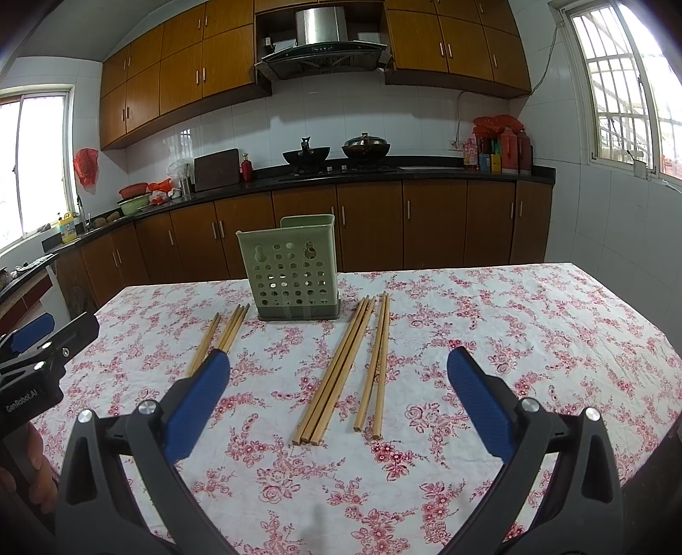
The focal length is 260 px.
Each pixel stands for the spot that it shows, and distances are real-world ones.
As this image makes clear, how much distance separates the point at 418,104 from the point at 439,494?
2204 mm

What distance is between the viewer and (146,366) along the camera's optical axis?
28.9cm

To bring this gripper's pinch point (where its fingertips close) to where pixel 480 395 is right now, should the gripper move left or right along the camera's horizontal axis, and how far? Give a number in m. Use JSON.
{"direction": "right", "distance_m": 0.051}

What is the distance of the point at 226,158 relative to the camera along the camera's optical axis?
1790mm

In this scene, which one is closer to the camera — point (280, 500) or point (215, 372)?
point (215, 372)

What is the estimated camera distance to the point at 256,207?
145.6 centimetres

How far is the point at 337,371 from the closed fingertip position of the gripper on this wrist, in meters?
0.168

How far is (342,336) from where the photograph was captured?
0.347m

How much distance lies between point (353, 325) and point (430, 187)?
129.9 cm

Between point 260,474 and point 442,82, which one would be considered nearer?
point 260,474

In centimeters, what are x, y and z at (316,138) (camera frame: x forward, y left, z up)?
(178.1, 17.5, 106.4)

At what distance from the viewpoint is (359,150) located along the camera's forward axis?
4.936 ft

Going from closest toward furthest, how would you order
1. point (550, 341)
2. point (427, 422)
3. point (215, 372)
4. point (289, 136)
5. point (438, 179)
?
point (215, 372) < point (427, 422) < point (550, 341) < point (438, 179) < point (289, 136)

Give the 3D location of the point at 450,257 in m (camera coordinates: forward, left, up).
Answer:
(1.573, -0.710, 0.138)

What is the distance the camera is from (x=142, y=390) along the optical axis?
0.807 feet

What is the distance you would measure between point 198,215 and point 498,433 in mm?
1756

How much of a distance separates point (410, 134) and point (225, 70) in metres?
1.450

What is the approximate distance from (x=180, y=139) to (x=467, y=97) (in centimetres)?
246.3

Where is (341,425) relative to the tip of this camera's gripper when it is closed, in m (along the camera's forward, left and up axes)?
(0.090, 0.000, -0.101)

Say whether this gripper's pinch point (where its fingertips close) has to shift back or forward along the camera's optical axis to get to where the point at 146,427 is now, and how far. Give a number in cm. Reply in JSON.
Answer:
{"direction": "back", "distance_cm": 7.7}

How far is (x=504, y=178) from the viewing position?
1339 millimetres

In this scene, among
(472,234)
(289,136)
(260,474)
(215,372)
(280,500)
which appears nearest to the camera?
(215,372)

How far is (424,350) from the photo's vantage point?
0.305m

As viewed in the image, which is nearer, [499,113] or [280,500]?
[280,500]

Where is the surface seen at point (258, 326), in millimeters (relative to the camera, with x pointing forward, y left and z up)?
(381, 123, -73)

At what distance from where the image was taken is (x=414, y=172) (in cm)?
140.1

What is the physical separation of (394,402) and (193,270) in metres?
1.765
